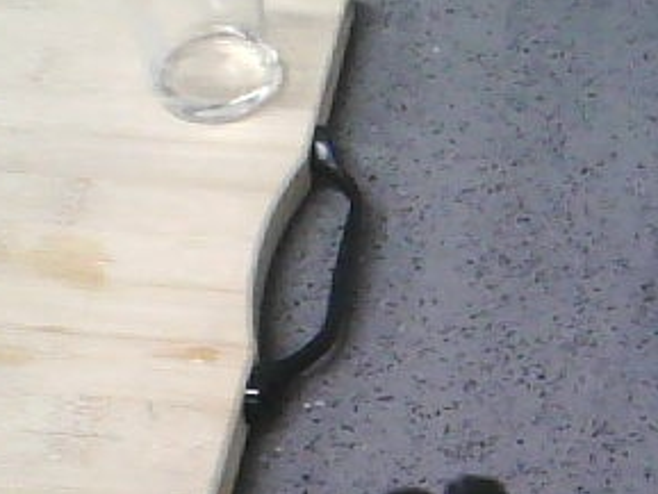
From the camera's point of view, is the spot at 53,306 or the spot at 112,28 farther away?
[1] the spot at 112,28 [2] the spot at 53,306
1
what depth is the spot at 372,108 at
[1] 406 millimeters [2] 745 millimeters
1
The spot at 433,60: more than 900 millimeters from the lens or not?
[1] Yes [2] No
2
How far does the camera sit from the spot at 210,349?
[1] 618 millimeters [2] 319 millimeters
2
